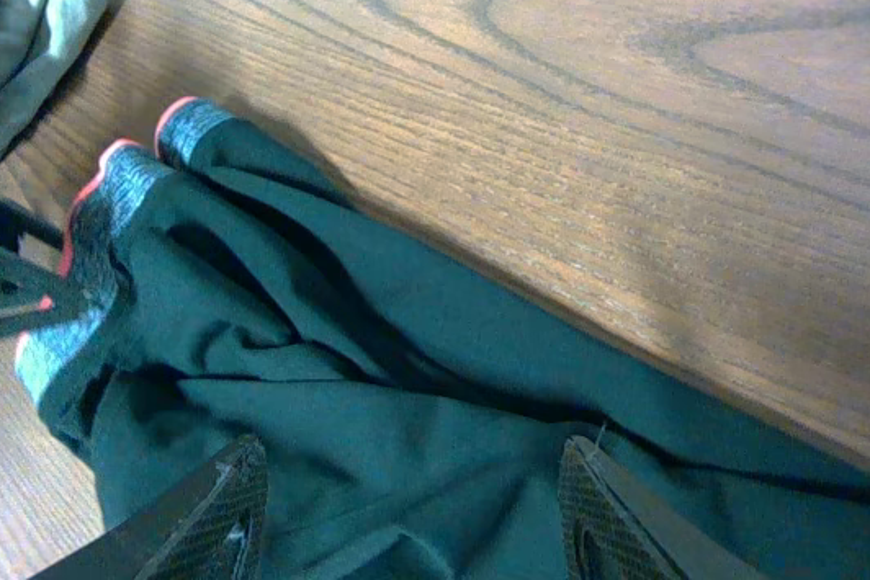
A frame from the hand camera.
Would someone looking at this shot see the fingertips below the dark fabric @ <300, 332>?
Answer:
yes
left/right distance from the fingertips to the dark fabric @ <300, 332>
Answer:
left: 5.3 cm
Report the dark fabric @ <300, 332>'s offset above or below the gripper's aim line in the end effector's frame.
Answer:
down: 5.0 cm
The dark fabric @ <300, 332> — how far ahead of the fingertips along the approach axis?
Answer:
about 14.0 cm
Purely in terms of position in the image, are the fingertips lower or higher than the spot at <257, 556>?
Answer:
higher
